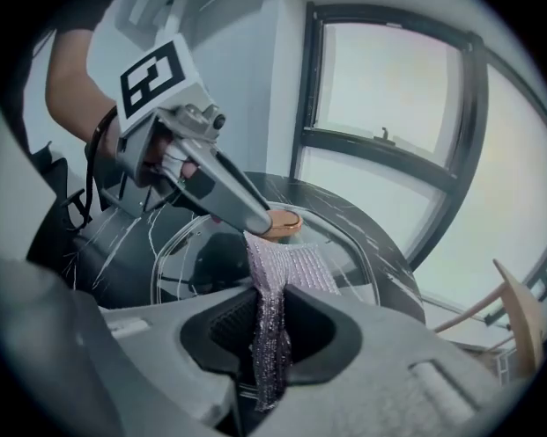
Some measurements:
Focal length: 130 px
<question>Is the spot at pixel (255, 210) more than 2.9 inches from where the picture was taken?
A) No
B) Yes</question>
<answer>B</answer>
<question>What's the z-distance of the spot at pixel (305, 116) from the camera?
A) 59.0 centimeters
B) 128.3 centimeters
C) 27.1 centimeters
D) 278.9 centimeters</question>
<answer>A</answer>
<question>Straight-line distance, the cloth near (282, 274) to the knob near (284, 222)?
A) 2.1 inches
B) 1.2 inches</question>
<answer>A</answer>
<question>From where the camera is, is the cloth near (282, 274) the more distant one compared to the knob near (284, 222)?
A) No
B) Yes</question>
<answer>A</answer>
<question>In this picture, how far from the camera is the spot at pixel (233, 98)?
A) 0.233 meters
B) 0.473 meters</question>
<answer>B</answer>
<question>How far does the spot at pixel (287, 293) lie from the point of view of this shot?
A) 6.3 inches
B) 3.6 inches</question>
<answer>B</answer>
